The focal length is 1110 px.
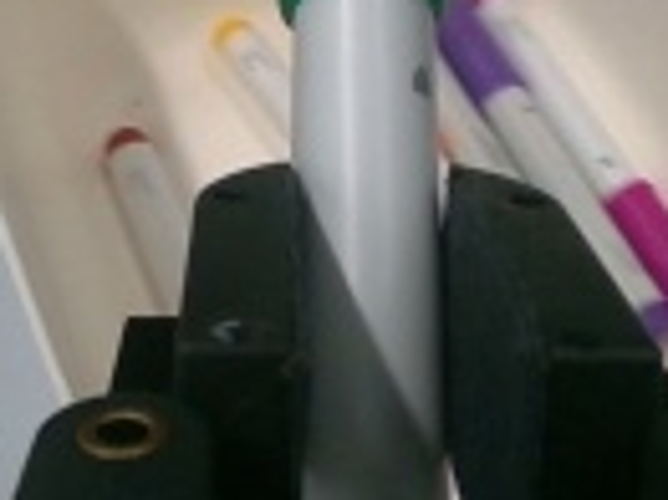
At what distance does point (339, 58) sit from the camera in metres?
0.101

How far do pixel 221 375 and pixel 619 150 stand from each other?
11.24 inches

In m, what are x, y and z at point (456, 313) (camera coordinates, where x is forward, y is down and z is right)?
(0.093, 0.005, 0.010)

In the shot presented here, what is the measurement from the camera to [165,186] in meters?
0.341

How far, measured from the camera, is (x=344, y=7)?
104mm

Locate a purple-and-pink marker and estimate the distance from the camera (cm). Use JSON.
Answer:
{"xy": [609, 176], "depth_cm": 33.3}

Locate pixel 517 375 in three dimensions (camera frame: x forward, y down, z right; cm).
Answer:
(7.5, 0.8, 1.2)

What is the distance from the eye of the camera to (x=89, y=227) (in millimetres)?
309

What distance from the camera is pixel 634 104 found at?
0.349 metres

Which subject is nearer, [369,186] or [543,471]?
[543,471]

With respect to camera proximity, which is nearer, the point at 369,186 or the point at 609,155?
the point at 369,186

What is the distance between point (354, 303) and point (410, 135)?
16 millimetres

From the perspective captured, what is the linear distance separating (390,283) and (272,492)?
0.083ft

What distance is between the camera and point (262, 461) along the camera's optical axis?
0.073 meters

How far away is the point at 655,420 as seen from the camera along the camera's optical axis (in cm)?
7.2

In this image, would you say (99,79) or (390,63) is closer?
(390,63)

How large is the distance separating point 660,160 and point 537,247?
0.272 meters

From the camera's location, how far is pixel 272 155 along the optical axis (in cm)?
35.8
